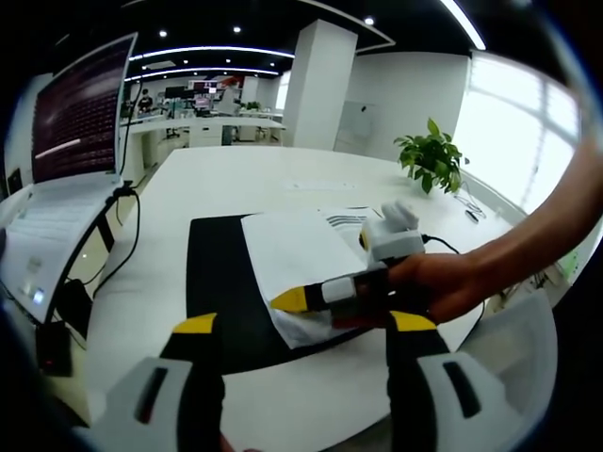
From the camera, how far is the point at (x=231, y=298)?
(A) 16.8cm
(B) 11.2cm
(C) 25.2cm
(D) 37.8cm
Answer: C
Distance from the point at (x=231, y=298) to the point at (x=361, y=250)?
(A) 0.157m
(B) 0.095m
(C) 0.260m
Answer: C
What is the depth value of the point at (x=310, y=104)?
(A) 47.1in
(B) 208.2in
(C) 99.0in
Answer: C
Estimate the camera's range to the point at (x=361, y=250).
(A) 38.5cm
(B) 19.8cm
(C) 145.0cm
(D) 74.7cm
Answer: A
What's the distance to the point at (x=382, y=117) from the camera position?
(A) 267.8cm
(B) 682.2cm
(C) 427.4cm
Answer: A
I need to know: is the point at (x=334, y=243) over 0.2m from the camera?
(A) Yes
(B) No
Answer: A
